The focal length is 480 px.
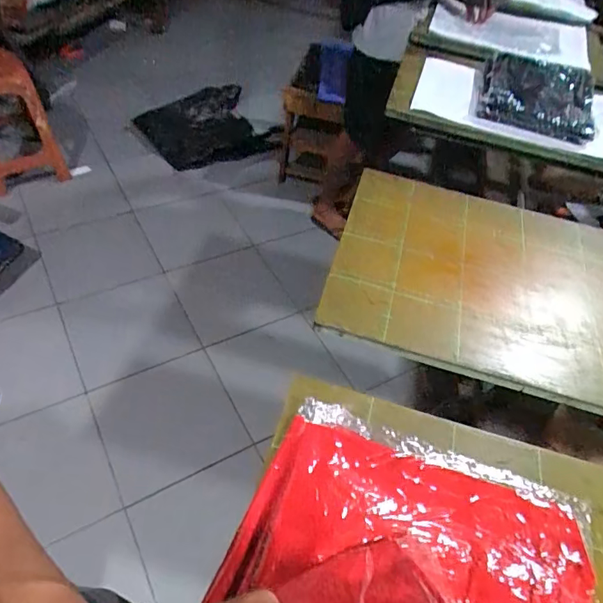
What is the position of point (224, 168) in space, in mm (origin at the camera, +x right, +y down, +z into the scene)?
(-386, -669, 2395)

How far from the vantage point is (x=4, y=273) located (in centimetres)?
182.0

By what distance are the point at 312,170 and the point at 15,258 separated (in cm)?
130.1

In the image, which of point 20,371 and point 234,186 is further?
point 234,186

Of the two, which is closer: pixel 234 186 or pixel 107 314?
pixel 107 314

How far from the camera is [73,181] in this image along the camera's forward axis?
7.678 ft

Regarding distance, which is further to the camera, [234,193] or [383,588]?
[234,193]

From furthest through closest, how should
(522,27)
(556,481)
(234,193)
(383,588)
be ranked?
1. (234,193)
2. (522,27)
3. (556,481)
4. (383,588)

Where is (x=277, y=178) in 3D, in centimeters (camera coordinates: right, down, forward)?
(-12.0, -60.2, 233.6)

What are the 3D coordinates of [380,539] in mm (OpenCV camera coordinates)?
(71, 214, 430)

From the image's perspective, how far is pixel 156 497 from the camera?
58.11 inches

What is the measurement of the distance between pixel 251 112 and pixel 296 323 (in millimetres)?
1167

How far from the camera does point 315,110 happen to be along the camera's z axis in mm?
1899

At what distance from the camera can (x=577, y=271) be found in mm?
778

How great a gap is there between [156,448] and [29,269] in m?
0.866

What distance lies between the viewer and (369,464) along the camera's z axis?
1.593ft

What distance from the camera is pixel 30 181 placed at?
2.237 metres

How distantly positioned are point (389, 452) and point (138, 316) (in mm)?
1542

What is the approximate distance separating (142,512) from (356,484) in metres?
1.231

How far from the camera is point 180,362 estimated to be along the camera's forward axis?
1718 mm

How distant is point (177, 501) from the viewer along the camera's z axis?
1490 mm

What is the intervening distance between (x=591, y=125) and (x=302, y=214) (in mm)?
1302

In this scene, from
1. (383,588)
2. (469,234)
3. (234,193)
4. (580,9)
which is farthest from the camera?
(234,193)
